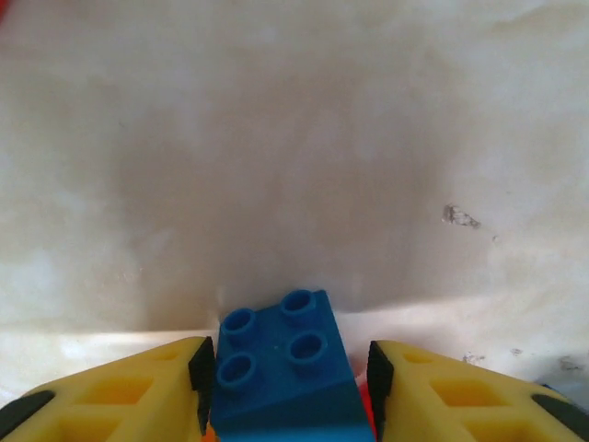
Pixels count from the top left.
closer to camera: the blue brick near (285,368) or the spot at pixel (471,264)? Reply in plain English.
=> The blue brick near (285,368) is nearer the lens.
When you look at this picture and think about how far things are from the camera, which would you say is nearer, the spot at pixel (506,350) or the spot at pixel (300,214)? Reply in plain English.
=> The spot at pixel (300,214).
Is it more than 20 centimeters from the camera to the spot at pixel (298,279)? (yes/no)
=> no
Depth to the spot at pixel (312,119), please. Use centimeters. Reply in plain English.
=> Somewhere near 8.2 centimeters.
Camera-to-spot at pixel (261,149) range? Use centimeters. Reply in plain English.
=> Its depth is about 8.3 centimeters.
